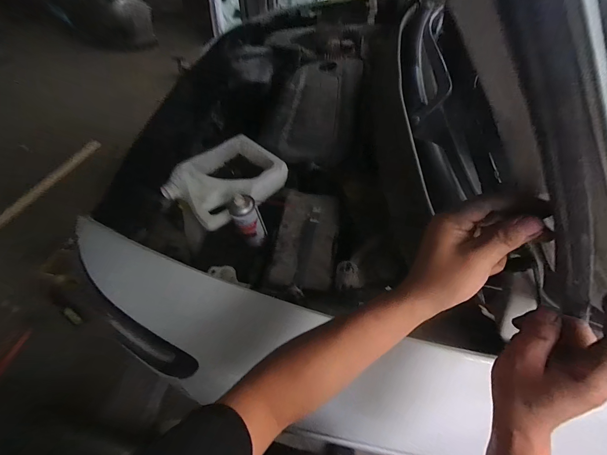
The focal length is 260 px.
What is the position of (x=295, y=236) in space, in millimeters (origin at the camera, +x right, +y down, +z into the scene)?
(-20, 24, 668)

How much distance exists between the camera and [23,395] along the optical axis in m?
0.787

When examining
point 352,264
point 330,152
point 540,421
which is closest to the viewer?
point 540,421

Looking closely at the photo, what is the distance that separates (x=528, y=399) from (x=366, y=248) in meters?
0.430

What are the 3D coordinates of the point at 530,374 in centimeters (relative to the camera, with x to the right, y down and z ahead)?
(19.8, 12.9, 23.1)

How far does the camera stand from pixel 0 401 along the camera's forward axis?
31.09 inches

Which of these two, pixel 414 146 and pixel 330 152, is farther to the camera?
pixel 330 152

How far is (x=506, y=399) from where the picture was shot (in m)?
0.249

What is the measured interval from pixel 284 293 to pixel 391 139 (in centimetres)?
48.3

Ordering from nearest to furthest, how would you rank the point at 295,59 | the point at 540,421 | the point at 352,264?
the point at 540,421
the point at 352,264
the point at 295,59

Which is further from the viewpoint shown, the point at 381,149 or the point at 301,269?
the point at 381,149

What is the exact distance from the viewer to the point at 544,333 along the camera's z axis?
232 millimetres

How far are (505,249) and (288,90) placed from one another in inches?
40.99

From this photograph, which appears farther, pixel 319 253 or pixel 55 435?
pixel 55 435

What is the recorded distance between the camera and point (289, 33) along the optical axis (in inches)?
51.31

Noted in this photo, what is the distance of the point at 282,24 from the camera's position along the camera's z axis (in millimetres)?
1290

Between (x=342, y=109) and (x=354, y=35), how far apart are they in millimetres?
672

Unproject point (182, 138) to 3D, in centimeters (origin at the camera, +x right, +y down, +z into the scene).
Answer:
(-41.9, -31.1, 91.6)

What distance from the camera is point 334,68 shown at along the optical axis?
1.122m

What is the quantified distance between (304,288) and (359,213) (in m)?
0.235

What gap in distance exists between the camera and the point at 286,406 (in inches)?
11.67

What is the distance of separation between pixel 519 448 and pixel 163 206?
0.814 m

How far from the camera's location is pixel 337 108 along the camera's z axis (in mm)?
923
